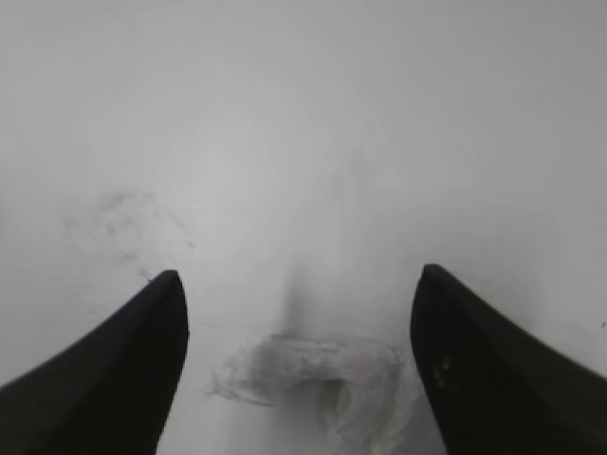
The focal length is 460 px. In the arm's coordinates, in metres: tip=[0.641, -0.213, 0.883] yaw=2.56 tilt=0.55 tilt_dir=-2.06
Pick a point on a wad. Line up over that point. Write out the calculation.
Wad: at (318, 380)
Going straight down, the gripper lands at: (308, 289)
Error right in the picture ≈ 0.004 m
Error up in the picture ≈ -0.038 m
Picture right, in the arm's axes = (cos(yaw), sin(yaw)) = (cos(2.56), sin(2.56)) = (-0.836, 0.549)
Picture up, in the arm's axes = (-sin(yaw), cos(yaw)) = (-0.549, -0.836)
Move = error right × picture right + error up × picture up = 0.004 × (-0.836, 0.549) + (-0.038) × (-0.549, -0.836) = (0.018, 0.034) m
Goal = tip + move = (0.641, -0.213) + (0.018, 0.034) = (0.659, -0.179) m
Distance to move = √(0.018² + 0.034²) = 0.038 m
Lined up to begin with (within 0.02 m)? 0.038 ≥ 0.02, so no
